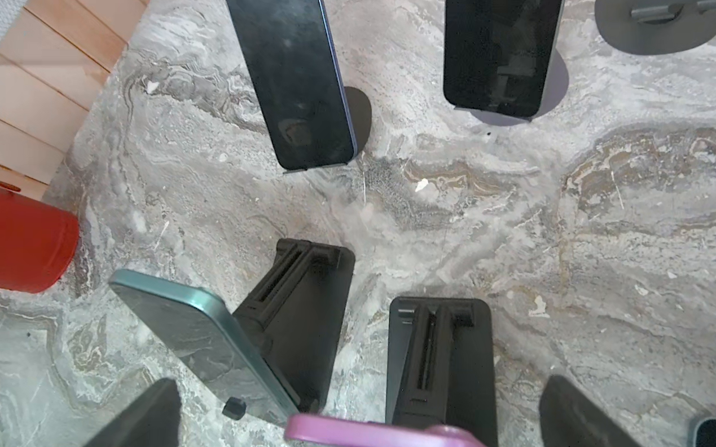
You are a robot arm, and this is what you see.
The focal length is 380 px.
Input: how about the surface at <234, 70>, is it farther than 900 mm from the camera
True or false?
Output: False
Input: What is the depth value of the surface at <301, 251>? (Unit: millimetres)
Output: 299 mm
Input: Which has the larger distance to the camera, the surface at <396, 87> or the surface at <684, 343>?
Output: The surface at <396, 87>
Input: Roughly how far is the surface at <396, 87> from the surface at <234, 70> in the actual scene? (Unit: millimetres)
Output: 209 mm
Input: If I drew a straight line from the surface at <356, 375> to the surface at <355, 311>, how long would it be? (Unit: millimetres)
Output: 42 mm
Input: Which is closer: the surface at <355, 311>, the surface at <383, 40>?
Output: The surface at <355, 311>
